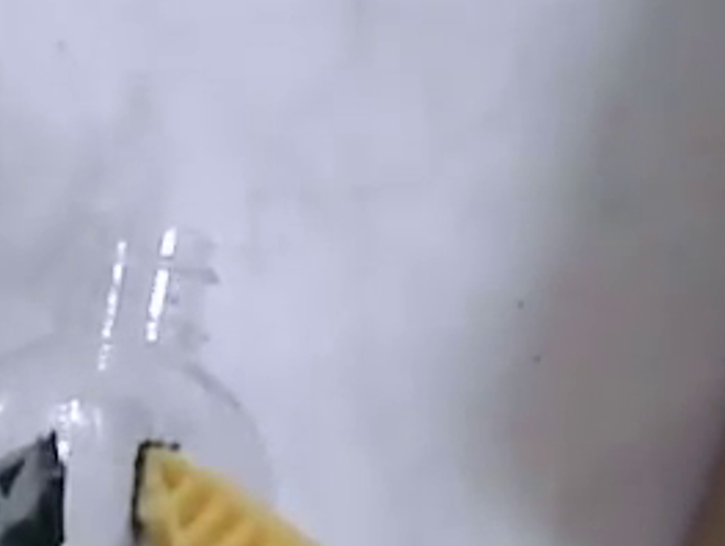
Q1. Depth of pixel (285,307) from the viewer? No need to be exact.
A1. 16 cm

Q2. Pixel (368,67) is how far from pixel (117,517)? No need to be exact.
A2. 7 cm

Q3. Find the depth of pixel (144,379). No need to be exact.
A3. 16 cm

Q4. What distance is pixel (368,67) from the camera at? No need to be exact.
A4. 16 cm

Q5. What's the z-distance of pixel (117,517) from the camera? No need to be exact.
A5. 16 cm

Q6. Give me the depth of pixel (274,213). No need to be exact.
A6. 16 cm

